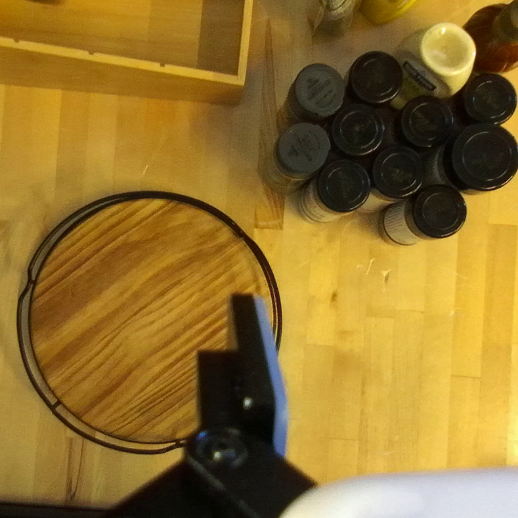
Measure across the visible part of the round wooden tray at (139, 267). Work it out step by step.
Actual size ≈ 24.4 cm
Edges: (51, 408), (228, 217)
Size in pixels = √((228 - 51)² + (408 - 217)²) = 260 px
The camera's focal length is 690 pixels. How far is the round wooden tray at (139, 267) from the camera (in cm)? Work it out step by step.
Depth = focal length × actual size / size in pixels = 690 × 24.4 / 260 = 64.8 cm
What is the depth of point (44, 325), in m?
0.649
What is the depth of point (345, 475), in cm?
66.6
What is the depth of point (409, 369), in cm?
66.6
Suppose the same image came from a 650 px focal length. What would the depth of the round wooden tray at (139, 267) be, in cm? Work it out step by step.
Depth = focal length × actual size / size in pixels = 650 × 24.4 / 260 = 61.0 cm
